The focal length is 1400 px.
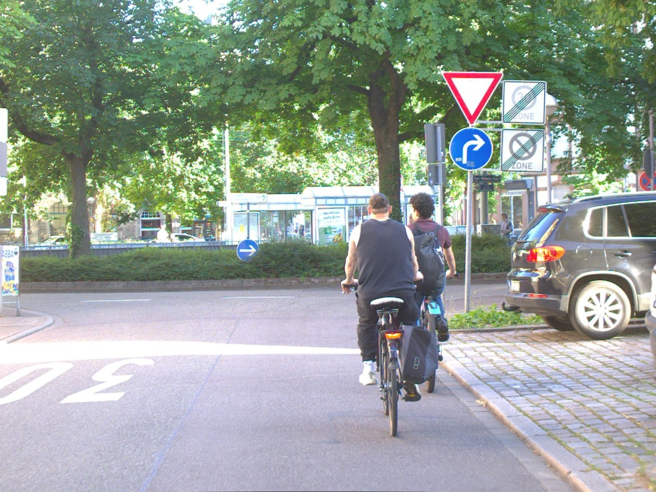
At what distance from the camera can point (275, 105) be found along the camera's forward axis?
34.7 meters

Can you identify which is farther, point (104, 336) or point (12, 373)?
point (104, 336)

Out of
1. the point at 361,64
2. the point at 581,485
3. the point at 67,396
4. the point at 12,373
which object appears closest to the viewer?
the point at 581,485

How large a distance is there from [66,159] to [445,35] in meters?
14.5

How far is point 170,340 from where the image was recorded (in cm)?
1842

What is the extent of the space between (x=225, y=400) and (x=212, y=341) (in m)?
6.15

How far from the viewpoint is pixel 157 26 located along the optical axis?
40107mm

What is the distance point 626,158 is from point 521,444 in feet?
103

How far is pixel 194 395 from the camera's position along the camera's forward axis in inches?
487

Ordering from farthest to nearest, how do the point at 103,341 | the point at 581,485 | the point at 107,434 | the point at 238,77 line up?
the point at 238,77, the point at 103,341, the point at 107,434, the point at 581,485

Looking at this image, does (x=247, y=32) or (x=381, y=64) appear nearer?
(x=381, y=64)

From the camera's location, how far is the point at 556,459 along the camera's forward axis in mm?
9015

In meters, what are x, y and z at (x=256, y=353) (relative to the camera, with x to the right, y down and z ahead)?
(-0.83, 1.24, 16.36)

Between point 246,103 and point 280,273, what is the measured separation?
16.6 ft

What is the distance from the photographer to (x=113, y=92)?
3870 centimetres

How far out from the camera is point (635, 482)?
26.4 ft

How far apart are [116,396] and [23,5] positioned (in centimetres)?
2051

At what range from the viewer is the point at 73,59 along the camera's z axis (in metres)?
35.9

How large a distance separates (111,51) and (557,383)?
26.1 meters

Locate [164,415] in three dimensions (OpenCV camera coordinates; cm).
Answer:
(-131, 135, 1122)

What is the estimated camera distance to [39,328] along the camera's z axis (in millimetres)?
21388

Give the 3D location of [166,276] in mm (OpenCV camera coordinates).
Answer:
(-4189, 778, 36455)

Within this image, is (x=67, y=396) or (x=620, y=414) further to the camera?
(x=67, y=396)
